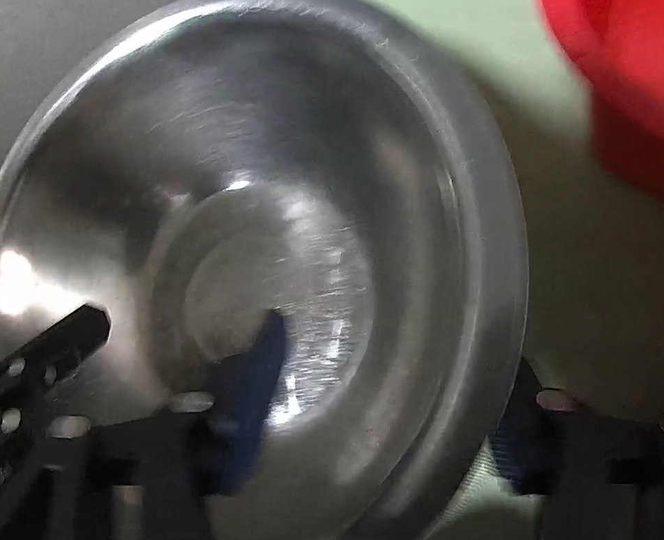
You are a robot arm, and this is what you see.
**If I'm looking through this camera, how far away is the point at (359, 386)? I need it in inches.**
Roughly 5.6 in from the viewpoint.

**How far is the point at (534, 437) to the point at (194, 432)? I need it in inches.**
Roughly 2.5 in.

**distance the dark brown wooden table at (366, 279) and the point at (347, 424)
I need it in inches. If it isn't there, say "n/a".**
n/a

